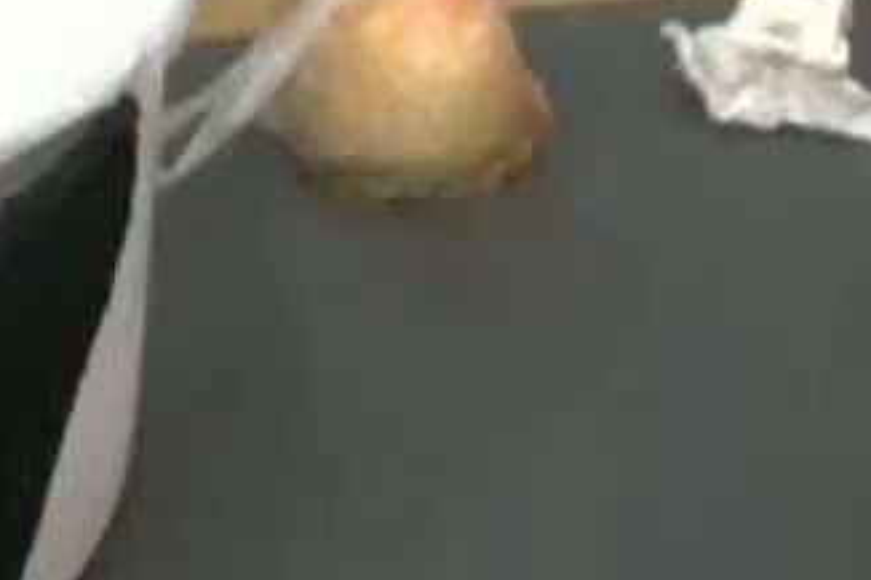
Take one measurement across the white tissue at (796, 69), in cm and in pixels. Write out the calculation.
True size ≈ 5.4 cm
Edges: (704, 106), (848, 49)
Size in the image = √((848 - 704)² + (106 - 49)²) = 155 px
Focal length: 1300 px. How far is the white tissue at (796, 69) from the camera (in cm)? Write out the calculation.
Distance = focal length · true size / size in the image = 1300 · 5.4 / 155 = 45.3 cm
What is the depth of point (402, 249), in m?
0.40
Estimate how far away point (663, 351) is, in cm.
36.0
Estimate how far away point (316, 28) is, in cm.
41.8
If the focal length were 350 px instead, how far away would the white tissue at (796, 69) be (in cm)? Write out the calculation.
Distance = focal length · true size / size in the image = 350 · 5.4 / 155 = 12.2 cm
